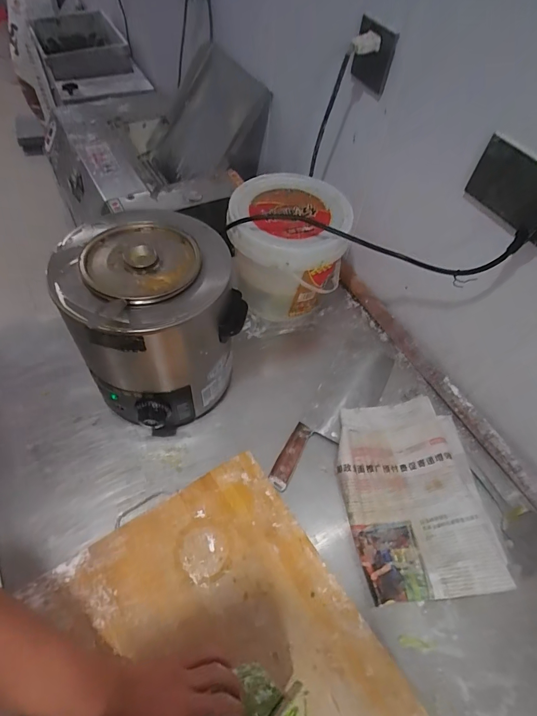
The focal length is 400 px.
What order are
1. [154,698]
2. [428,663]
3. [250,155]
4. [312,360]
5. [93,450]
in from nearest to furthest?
[154,698]
[428,663]
[93,450]
[312,360]
[250,155]

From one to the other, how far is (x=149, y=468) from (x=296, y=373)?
311 millimetres

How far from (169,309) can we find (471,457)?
0.579 m

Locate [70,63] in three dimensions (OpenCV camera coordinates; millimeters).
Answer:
(-787, -1174, 1596)

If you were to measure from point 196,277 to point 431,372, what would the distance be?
19.66 inches

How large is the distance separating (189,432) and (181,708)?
0.361m

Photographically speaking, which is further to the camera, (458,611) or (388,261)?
(388,261)

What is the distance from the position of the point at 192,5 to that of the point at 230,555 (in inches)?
50.02

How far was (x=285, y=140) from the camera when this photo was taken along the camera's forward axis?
3.637 ft

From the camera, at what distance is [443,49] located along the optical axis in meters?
0.623

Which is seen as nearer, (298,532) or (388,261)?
(298,532)

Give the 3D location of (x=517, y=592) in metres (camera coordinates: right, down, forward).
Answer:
(0.361, 0.341, 0.582)

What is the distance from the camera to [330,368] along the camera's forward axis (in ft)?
2.542

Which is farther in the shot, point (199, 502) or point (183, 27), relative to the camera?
point (183, 27)

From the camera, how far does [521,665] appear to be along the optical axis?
533 mm

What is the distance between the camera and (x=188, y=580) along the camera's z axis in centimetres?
54.1

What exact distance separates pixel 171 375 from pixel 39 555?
315mm

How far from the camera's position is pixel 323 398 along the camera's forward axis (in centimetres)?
73.2

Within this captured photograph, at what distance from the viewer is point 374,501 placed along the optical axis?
0.627m

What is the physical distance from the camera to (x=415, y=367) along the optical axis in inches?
31.21

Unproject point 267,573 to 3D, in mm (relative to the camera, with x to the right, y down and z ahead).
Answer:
(-2, 299, 554)

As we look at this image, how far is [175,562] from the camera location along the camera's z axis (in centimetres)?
54.8

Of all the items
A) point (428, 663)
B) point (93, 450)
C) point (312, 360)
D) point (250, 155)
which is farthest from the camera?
point (250, 155)
